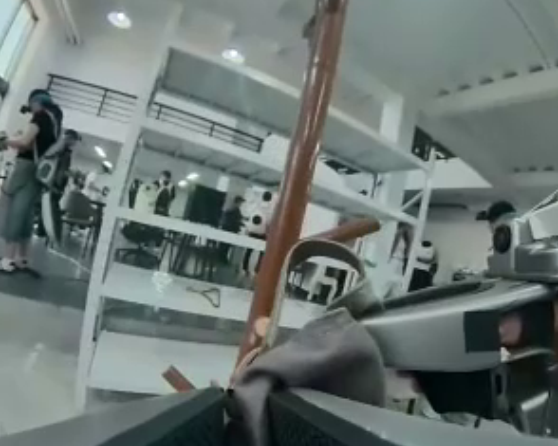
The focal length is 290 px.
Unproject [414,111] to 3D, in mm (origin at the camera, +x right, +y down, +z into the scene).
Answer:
(1355, -1120, 2680)

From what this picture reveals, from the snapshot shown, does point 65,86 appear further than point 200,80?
Yes

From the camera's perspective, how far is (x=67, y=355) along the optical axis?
147.2cm

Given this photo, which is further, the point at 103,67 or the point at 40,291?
the point at 103,67

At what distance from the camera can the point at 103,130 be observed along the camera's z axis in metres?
6.28

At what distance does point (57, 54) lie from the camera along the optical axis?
5.59 metres

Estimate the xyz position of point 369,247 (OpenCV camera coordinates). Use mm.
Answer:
(828, 221, 2587)

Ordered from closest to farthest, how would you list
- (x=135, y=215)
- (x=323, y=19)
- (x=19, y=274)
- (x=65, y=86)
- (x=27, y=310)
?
(x=323, y=19)
(x=135, y=215)
(x=27, y=310)
(x=19, y=274)
(x=65, y=86)

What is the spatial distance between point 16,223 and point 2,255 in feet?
1.18

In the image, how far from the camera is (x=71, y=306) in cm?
171.6

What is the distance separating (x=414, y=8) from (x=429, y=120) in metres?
1.38

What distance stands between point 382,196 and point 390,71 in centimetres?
123.6

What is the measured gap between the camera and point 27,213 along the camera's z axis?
1817mm

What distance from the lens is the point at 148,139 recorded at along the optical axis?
1.50 meters

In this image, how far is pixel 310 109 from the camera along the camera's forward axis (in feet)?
0.99

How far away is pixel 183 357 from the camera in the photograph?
1.76m

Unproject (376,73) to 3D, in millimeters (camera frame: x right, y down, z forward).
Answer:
(922, -1400, 2498)

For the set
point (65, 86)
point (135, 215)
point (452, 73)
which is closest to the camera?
point (135, 215)

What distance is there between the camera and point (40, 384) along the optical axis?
3.672 ft

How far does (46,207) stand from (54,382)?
140.5cm

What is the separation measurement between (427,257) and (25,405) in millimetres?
5419

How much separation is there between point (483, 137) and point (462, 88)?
3.308 feet

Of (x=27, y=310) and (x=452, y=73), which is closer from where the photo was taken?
(x=27, y=310)
